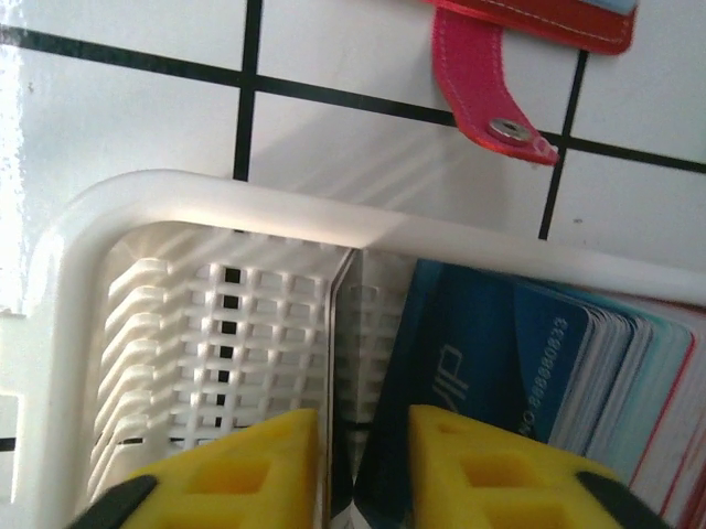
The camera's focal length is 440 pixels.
Where in the image do you see a blue card, and how far from the camera (in cm)?
=> (x=463, y=353), 11 cm
Quick one: depth of the white tray at (x=221, y=205), in cm? A rough figure will do.
=> 7
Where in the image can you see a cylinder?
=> not in the image
